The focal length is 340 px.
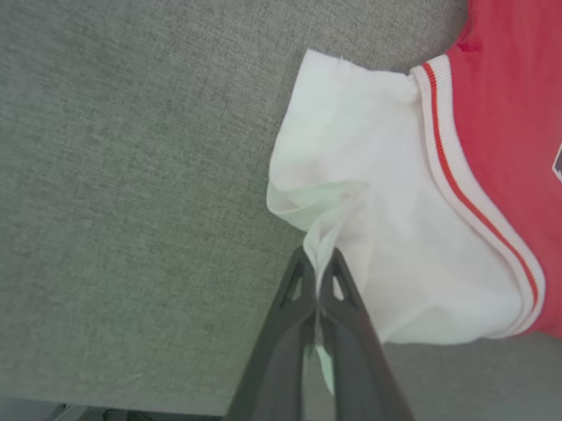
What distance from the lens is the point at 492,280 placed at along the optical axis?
0.458 feet

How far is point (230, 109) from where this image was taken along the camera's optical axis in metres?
0.124

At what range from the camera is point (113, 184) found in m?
0.121

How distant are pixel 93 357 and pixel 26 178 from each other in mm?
67

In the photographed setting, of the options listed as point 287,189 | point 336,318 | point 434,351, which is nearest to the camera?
point 336,318

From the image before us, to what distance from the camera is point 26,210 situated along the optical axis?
0.385 ft

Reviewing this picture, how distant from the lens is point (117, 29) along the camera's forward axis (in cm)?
11.4

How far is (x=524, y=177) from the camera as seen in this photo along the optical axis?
0.152m

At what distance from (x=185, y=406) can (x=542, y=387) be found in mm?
224

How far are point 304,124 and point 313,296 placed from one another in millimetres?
71

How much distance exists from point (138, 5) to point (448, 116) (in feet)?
0.396

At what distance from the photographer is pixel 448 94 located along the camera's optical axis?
0.430ft

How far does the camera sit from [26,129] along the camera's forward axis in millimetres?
113

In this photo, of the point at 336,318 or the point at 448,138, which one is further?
the point at 448,138

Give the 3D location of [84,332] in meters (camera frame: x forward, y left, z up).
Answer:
(0.129, 0.069, -0.043)

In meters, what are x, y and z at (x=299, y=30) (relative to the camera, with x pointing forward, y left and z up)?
(0.126, -0.007, 0.068)

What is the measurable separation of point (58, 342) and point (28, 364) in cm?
1.3

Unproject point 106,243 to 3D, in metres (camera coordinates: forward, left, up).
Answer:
(0.124, 0.059, -0.011)

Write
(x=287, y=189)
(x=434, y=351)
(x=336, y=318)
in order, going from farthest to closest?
(x=434, y=351) > (x=287, y=189) > (x=336, y=318)

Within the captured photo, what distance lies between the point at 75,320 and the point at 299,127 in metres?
0.105

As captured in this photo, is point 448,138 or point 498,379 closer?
point 448,138

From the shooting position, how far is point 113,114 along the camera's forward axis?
4.61 inches
